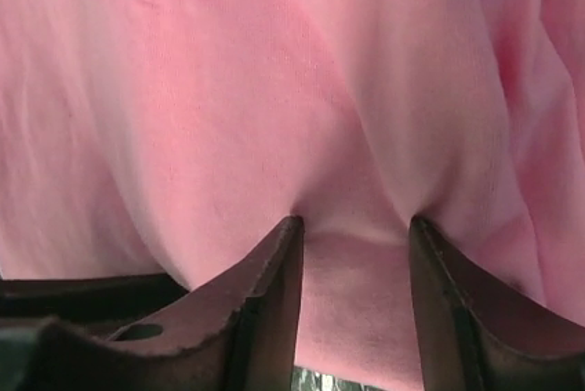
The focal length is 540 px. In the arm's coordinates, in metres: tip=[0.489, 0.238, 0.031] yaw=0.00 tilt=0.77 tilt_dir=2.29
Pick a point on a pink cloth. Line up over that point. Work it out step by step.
Pink cloth: at (213, 28)
Where the gripper would land: (361, 225)
Error right in the picture ≈ -0.049 m
Error up in the picture ≈ 0.052 m
Picture right, in the arm's axes = (cos(yaw), sin(yaw)) = (cos(0.00), sin(0.00)) = (1.000, 0.000)
Picture up, in the arm's axes = (-sin(yaw), cos(yaw)) = (0.000, 1.000)
Move = error right · picture right + error up · picture up = -0.049 · (1.000, 0.000) + 0.052 · (0.000, 1.000) = (-0.049, 0.052) m
New position = tip + move = (0.489, 0.238) + (-0.049, 0.052) = (0.440, 0.290) m
Length of the move = √((-0.049)² + 0.052²) = 0.071 m
Already lined up (within 0.02 m)? 0.071 ≥ 0.02, so no
